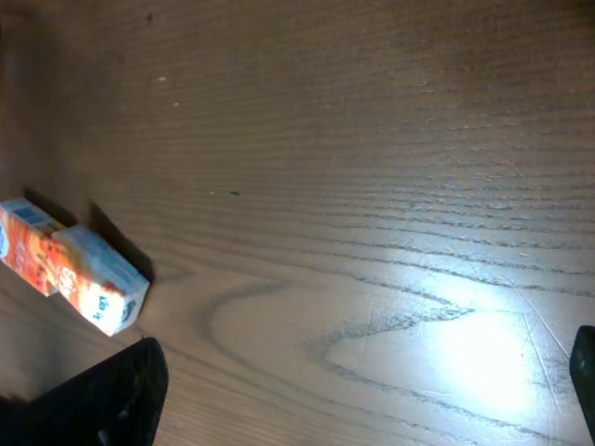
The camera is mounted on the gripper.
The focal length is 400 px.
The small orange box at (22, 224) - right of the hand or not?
no
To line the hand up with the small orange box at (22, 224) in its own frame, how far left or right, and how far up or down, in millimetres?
left 268, down 62
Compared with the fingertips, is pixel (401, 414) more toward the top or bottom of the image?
bottom
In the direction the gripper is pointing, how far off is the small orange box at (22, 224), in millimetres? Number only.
211
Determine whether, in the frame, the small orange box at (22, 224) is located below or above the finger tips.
above
